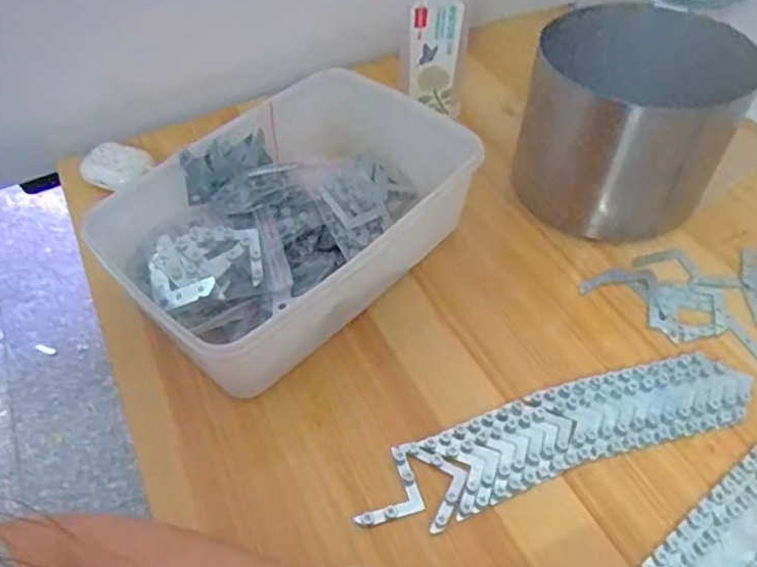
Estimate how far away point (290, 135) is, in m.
0.435
